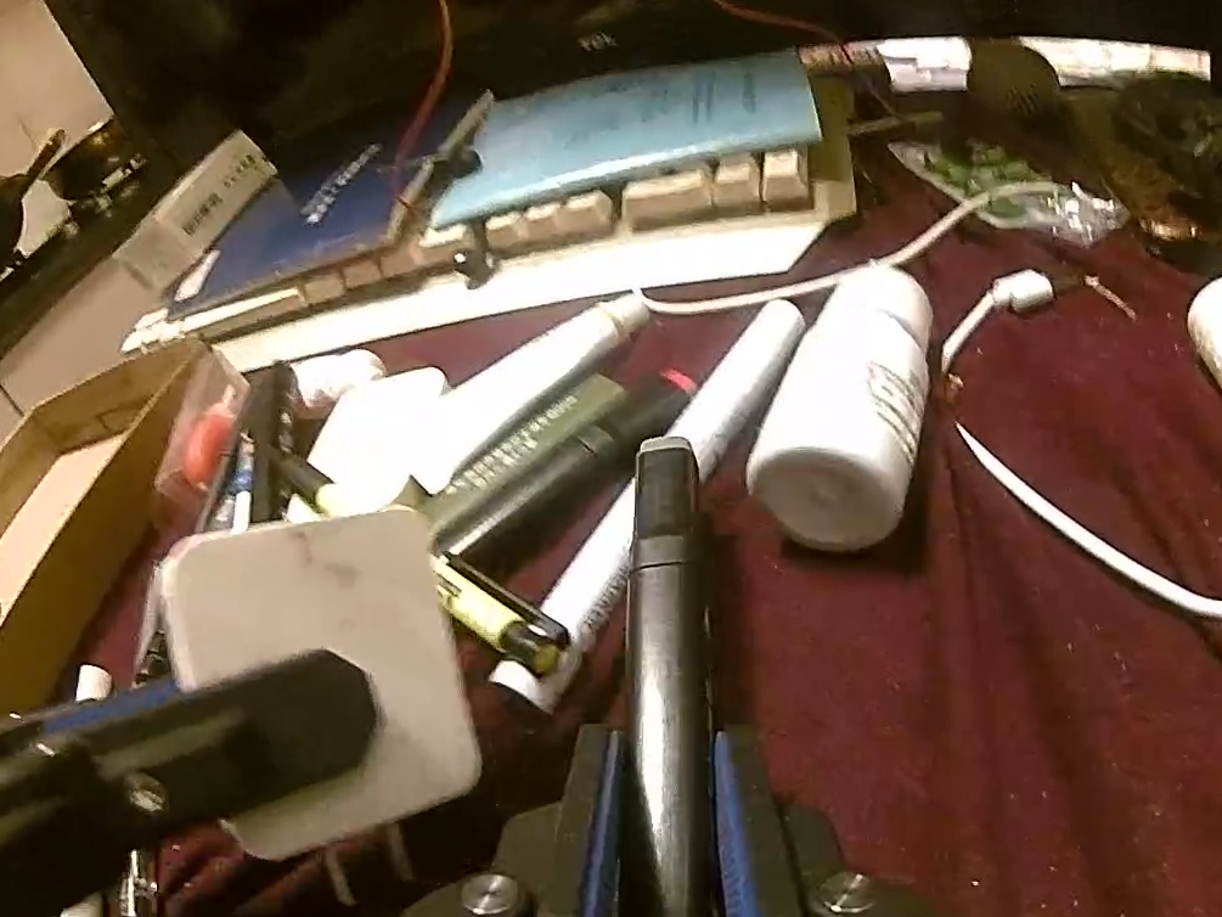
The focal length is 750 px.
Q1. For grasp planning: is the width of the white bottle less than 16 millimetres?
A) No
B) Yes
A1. A

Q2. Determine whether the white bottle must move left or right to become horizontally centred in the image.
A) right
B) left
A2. B

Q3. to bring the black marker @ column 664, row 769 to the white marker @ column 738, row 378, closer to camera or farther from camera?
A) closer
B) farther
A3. B

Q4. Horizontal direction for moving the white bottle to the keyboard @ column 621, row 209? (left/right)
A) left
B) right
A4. A

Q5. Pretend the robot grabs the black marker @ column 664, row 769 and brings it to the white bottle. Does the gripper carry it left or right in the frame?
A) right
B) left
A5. A

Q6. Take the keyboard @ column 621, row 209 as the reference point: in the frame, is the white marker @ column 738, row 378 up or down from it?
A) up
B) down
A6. B

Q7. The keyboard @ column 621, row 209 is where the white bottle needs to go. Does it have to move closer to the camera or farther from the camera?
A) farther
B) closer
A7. A

